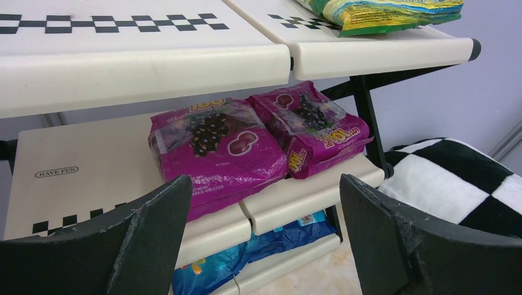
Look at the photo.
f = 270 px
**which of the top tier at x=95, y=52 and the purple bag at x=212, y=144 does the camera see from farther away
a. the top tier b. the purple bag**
b. the purple bag

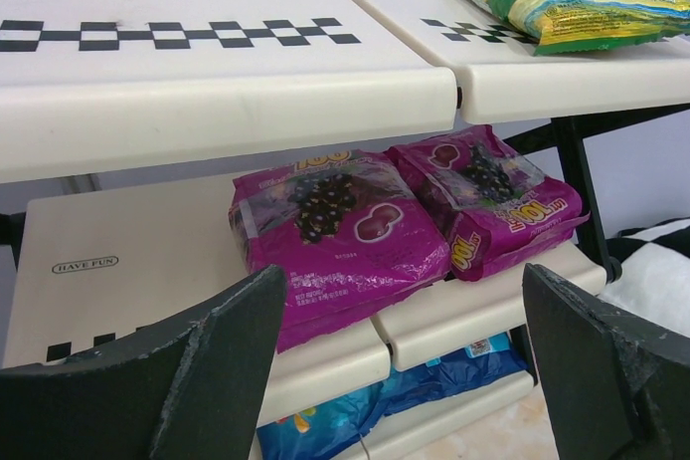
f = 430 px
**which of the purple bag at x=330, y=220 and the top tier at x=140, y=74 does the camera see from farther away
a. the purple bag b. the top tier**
a. the purple bag

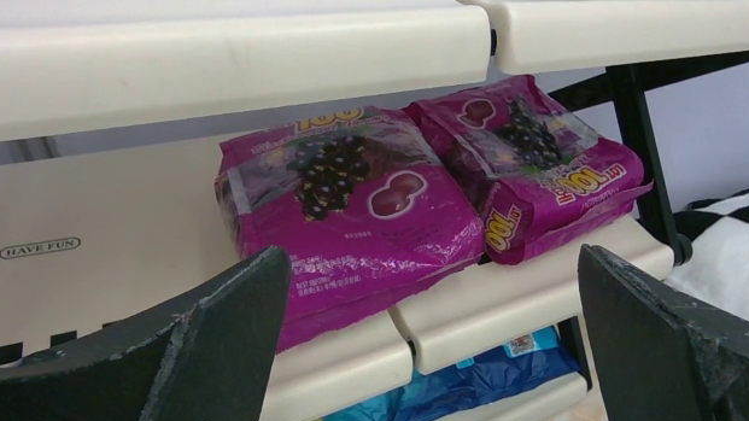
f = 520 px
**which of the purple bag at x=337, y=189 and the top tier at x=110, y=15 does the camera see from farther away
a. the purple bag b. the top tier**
a. the purple bag

